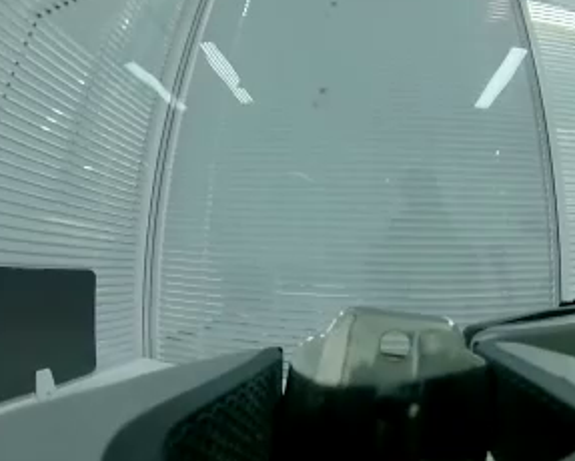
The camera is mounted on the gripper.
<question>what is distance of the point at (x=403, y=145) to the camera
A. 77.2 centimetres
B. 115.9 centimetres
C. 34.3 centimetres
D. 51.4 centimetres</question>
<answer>A</answer>
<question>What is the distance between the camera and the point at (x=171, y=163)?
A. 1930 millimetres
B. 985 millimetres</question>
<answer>B</answer>
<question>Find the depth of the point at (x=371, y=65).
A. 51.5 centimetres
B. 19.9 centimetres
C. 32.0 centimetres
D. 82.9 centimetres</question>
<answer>D</answer>
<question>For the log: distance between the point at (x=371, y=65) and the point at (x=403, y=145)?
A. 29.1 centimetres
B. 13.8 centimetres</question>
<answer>A</answer>
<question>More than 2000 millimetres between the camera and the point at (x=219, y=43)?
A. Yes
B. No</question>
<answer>B</answer>
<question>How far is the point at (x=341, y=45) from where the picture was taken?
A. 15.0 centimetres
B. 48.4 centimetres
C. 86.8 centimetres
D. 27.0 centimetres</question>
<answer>C</answer>
